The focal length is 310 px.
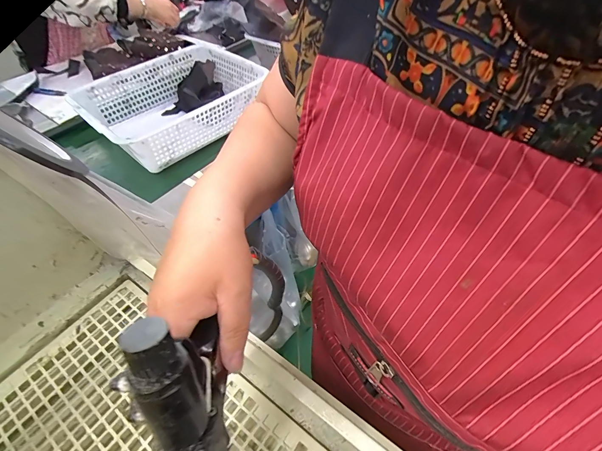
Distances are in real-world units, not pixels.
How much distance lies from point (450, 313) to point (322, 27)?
19.0cm

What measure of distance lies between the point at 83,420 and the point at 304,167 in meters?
0.347

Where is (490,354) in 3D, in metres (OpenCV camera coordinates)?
(0.090, 0.061, 0.145)

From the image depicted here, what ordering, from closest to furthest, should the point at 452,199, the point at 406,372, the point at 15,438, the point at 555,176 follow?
the point at 555,176
the point at 452,199
the point at 406,372
the point at 15,438

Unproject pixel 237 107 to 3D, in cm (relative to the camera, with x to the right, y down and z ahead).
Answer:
(-14.9, -27.8, 71.6)

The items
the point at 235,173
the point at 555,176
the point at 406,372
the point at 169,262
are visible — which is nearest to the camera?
the point at 555,176

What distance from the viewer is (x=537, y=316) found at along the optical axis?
0.128 metres

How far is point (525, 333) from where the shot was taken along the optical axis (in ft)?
0.432

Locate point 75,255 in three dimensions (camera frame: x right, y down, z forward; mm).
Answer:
(-298, 40, 404)

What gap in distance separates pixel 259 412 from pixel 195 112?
0.552 meters

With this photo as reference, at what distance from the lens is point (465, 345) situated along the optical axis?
6.10 inches

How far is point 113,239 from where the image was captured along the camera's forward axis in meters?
0.378

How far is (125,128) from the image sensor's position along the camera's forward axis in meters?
0.781

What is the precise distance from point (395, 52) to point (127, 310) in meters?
0.419

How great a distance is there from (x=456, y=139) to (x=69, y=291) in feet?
1.612

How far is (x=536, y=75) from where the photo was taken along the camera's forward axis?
0.119 metres

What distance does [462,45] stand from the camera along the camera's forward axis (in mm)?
144

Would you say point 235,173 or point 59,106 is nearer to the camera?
point 235,173

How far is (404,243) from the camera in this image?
0.550 ft

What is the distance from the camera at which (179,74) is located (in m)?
0.838

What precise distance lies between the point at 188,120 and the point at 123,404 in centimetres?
50.6

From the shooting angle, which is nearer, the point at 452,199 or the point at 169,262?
the point at 452,199

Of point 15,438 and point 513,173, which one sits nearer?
point 513,173
